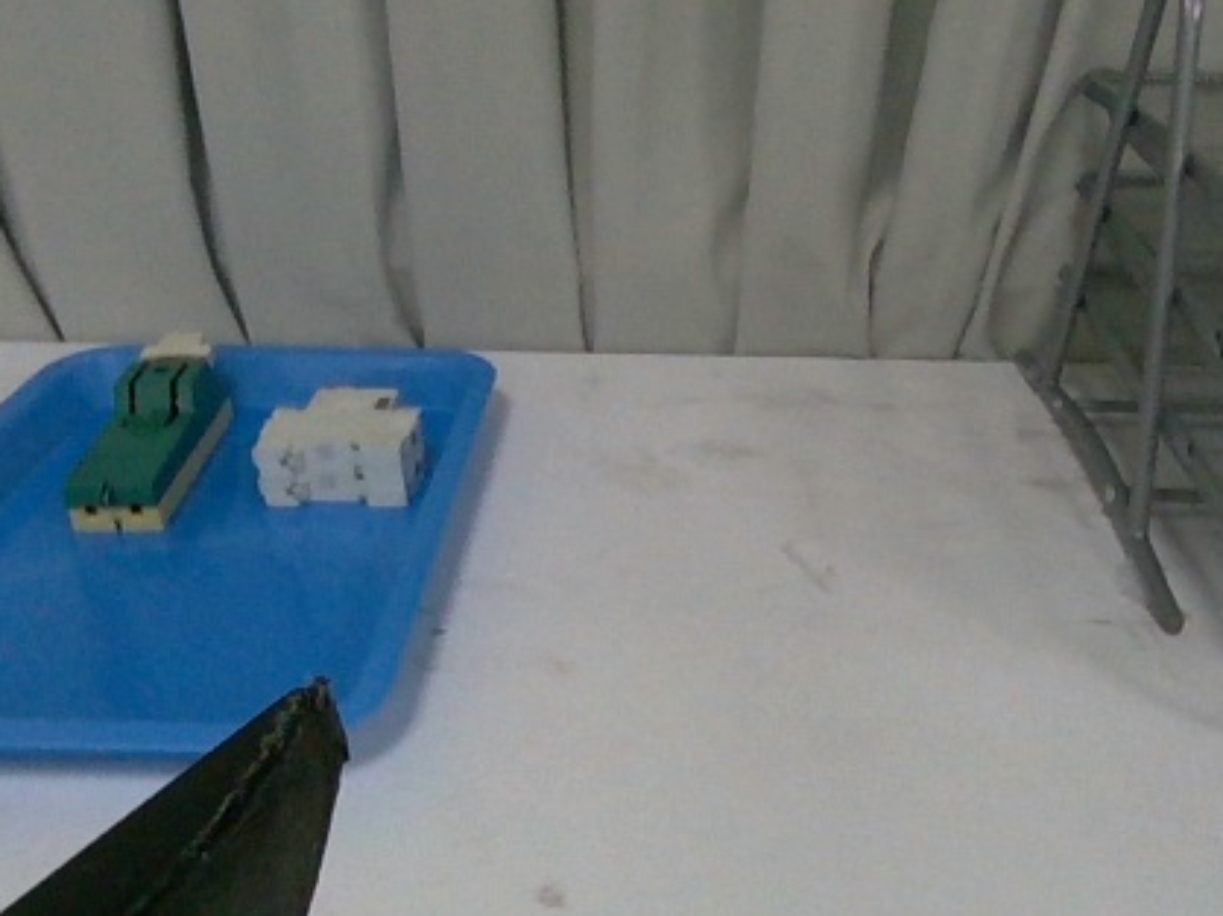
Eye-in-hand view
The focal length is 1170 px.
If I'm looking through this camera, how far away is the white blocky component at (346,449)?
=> 58.2 cm.
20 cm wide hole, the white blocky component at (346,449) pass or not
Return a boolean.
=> True
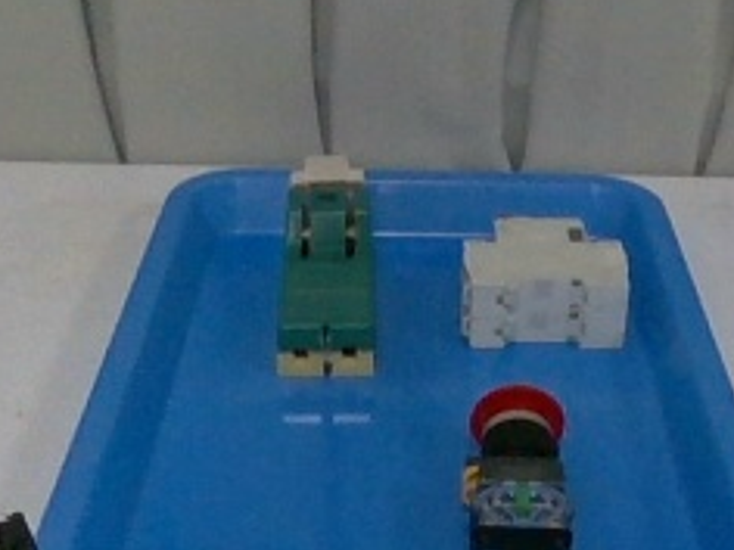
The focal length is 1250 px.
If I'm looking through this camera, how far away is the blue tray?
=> 49.6 cm.
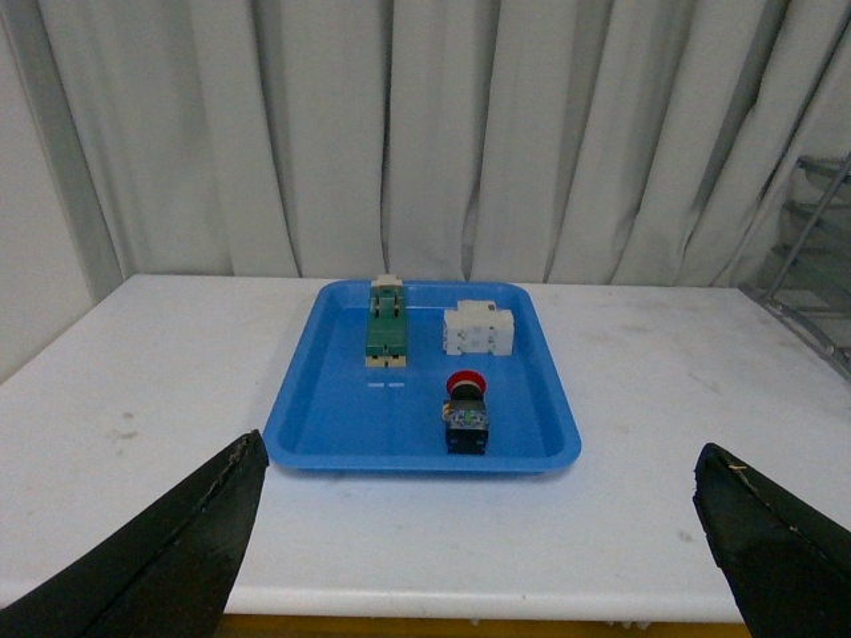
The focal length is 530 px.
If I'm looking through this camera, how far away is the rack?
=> 67.5 cm.
